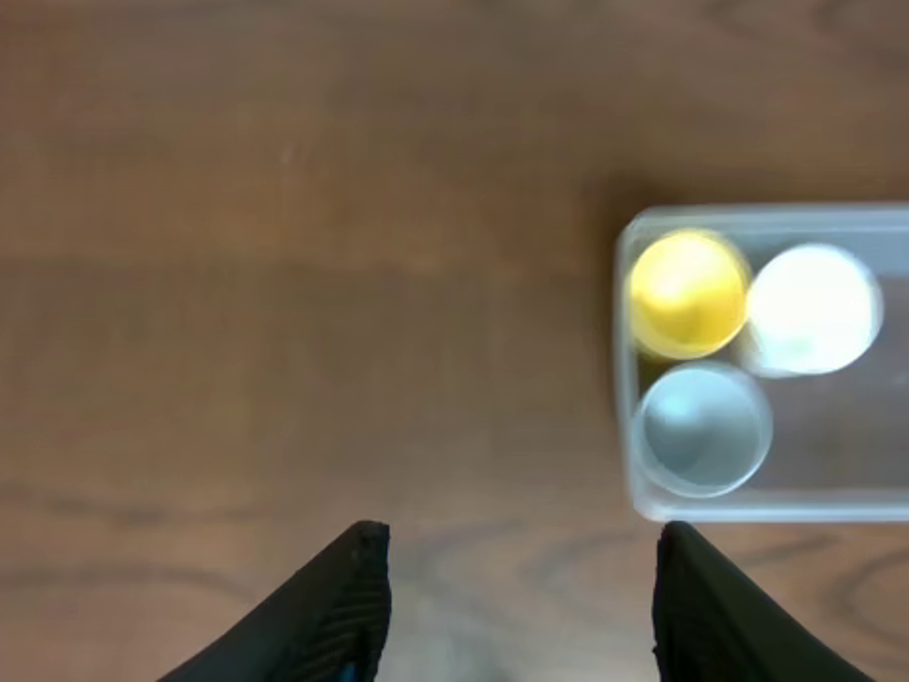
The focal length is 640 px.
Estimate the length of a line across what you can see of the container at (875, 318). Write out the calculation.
Physical size ≈ 19.4 cm
Edges: (875, 205), (875, 519)
Size in the image = 519 − 205 = 314 px
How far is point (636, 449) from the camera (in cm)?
37.3
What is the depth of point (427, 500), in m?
0.46
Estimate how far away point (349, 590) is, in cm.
7.9
